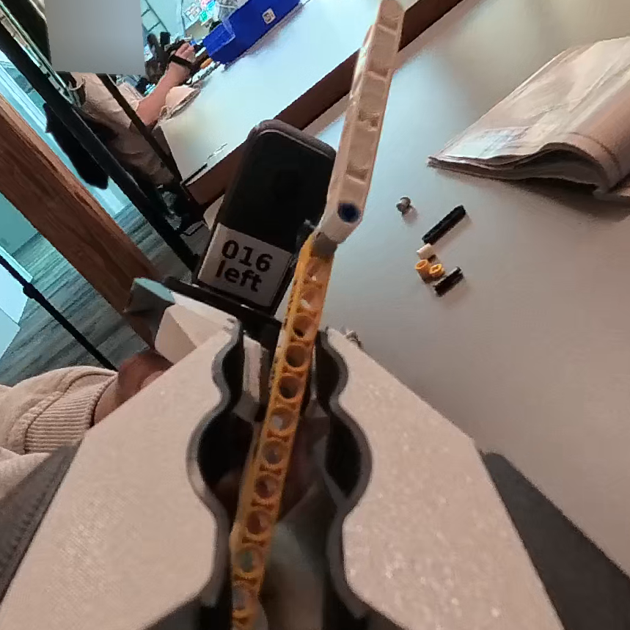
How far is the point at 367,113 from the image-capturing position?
0.457 ft

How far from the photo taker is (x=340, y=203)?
13.3 centimetres

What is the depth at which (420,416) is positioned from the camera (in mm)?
101

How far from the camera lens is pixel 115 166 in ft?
2.959

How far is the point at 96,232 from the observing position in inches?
74.91

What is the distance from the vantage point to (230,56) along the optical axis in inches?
79.60

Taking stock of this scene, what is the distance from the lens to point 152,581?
0.068 m

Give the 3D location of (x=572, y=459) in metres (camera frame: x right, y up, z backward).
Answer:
(0.084, -0.049, -0.196)

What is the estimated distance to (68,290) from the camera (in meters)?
4.600

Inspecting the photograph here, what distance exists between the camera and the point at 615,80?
1.063ft
